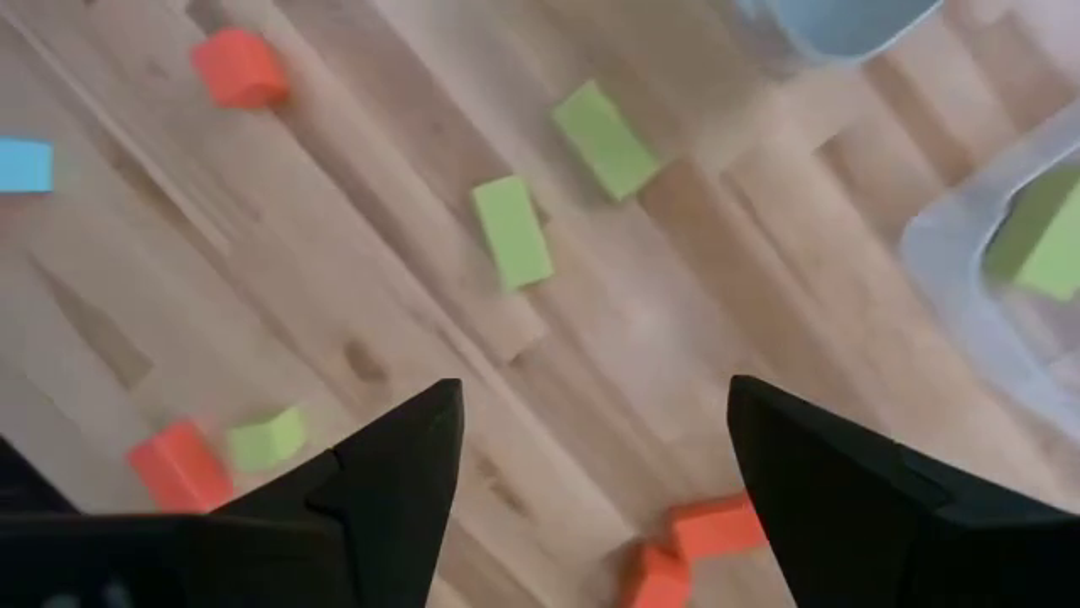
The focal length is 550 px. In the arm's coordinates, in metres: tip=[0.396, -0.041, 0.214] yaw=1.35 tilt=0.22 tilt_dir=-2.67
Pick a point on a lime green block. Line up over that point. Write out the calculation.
Lime green block: pixel (591, 120)
Going straight down, the gripper lands at: (623, 265)
Offset right in the image ≈ -0.018 m
Offset up in the image ≈ 0.082 m
Image right, in the arm's axes = (cos(yaw), sin(yaw)) = (cos(1.35), sin(1.35)) = (0.219, 0.976)
Image up, in the arm's axes = (-sin(yaw), cos(yaw)) = (-0.976, 0.219)
Move = offset right × image right + offset up × image up = -0.018 × (0.219, 0.976) + 0.082 × (-0.976, 0.219) = (-0.084, 0.000) m
Goal = tip + move = (0.396, -0.041) + (-0.084, 0.000) = (0.312, -0.041) m
Distance to move = √((-0.084)² + 0.000²) = 0.084 m
Lined up already (within 0.02 m)? 0.084 ≥ 0.02, so no
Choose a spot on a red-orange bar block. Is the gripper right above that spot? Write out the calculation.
Red-orange bar block: pixel (174, 461)
Going straight down, the gripper lands at: (623, 265)
Offset right in the image ≈ -0.287 m
Offset up in the image ≈ -0.130 m
Image right, in the arm's axes = (cos(yaw), sin(yaw)) = (cos(1.35), sin(1.35)) = (0.219, 0.976)
Image up, in the arm's axes = (-sin(yaw), cos(yaw)) = (-0.976, 0.219)
Move = offset right × image right + offset up × image up = -0.287 × (0.219, 0.976) + (-0.130) × (-0.976, 0.219) = (0.064, -0.309) m
Goal = tip + move = (0.396, -0.041) + (0.064, -0.309) = (0.460, -0.350) m
Distance to move = √(0.064² + (-0.309)²) = 0.316 m
Lined up (within 0.02 m)? 0.316 ≥ 0.02, so no
